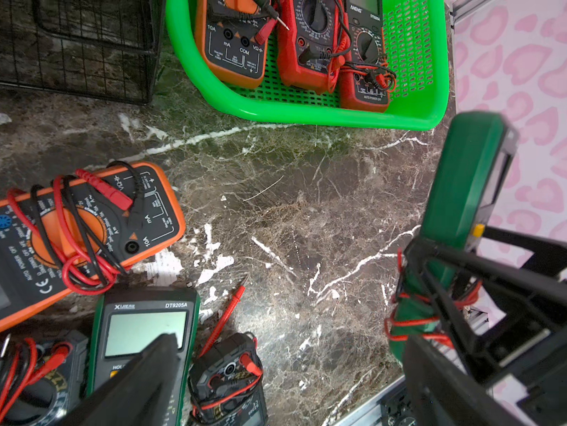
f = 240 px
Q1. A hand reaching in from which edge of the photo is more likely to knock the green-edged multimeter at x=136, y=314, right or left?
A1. Left

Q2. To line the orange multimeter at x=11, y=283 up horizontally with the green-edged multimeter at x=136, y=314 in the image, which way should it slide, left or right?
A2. Right

